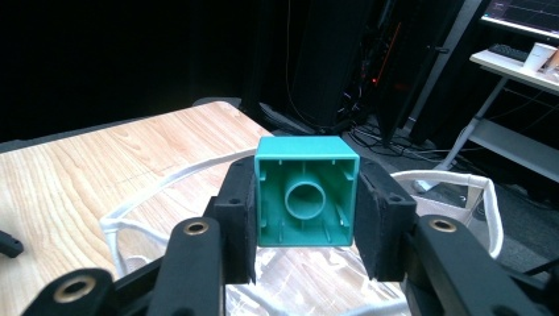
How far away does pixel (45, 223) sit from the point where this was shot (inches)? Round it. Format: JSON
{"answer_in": 14}
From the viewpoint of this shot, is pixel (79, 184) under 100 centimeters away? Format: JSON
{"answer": true}
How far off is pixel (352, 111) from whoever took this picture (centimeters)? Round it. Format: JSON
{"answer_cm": 199}
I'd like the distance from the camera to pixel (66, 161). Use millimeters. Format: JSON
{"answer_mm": 448}
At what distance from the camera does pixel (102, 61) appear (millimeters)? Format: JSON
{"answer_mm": 1188}
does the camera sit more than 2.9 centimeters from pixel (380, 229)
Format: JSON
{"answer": true}
